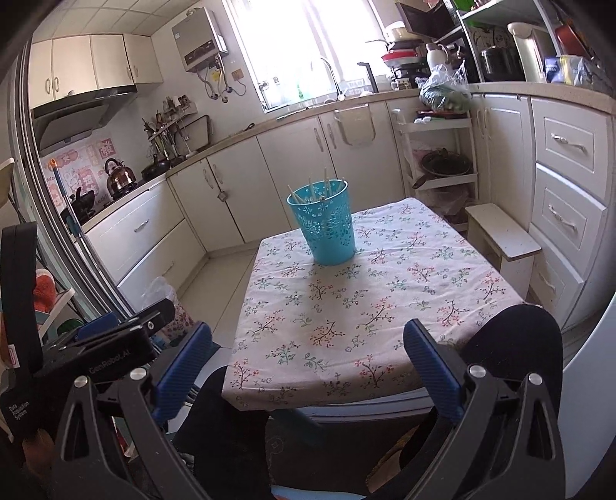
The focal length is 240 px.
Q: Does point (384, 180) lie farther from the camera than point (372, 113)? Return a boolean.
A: True
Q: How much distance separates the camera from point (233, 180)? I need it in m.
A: About 1.37 metres.
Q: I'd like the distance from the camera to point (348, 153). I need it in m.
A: About 1.19 metres.
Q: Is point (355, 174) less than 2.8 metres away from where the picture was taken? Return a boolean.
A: True
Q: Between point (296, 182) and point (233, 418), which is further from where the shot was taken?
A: Point (296, 182).
